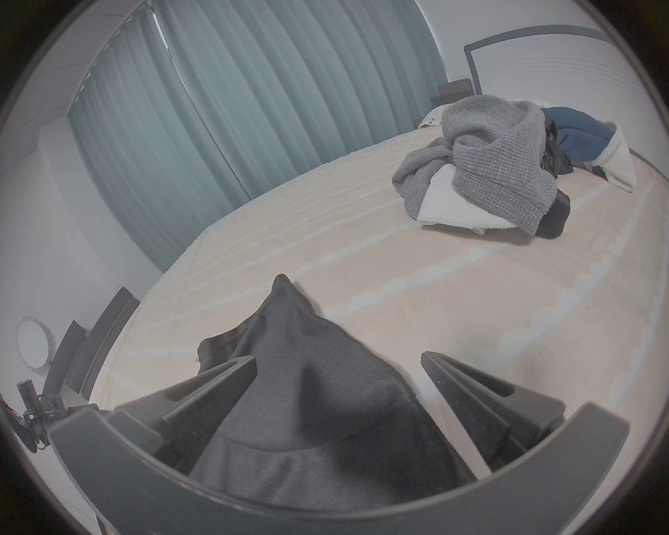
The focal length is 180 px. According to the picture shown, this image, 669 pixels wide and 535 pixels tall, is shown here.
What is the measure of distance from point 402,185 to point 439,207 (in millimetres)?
114

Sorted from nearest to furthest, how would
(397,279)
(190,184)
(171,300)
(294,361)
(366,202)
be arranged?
(294,361), (397,279), (366,202), (171,300), (190,184)

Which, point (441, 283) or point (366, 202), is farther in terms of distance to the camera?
point (366, 202)

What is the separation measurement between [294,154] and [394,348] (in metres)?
1.365

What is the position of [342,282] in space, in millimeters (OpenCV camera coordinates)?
(8, 14, 173)

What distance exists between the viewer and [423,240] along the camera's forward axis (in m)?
0.170

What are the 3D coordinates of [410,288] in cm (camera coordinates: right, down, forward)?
(6.1, 1.7, 13.6)

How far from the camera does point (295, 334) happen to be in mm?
132

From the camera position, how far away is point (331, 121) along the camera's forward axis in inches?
39.72

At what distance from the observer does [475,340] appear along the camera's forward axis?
3.46 inches

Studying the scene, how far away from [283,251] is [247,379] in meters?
0.221

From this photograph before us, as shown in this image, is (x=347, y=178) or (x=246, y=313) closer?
(x=246, y=313)

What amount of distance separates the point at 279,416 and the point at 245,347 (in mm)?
66

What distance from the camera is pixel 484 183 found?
0.109m

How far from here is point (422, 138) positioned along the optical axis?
56.6 centimetres

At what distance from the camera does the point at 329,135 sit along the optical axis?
1066 mm

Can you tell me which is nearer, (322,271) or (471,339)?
(471,339)

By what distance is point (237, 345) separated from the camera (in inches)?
5.46

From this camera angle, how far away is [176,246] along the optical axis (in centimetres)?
140.4

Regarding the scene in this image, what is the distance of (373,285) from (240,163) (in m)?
1.448

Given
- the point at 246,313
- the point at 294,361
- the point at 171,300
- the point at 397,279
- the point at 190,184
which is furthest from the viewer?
the point at 190,184

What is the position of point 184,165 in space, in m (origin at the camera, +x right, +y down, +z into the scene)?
(-1.209, -0.825, 1.075)

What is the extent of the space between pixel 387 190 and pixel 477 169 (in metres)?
0.197
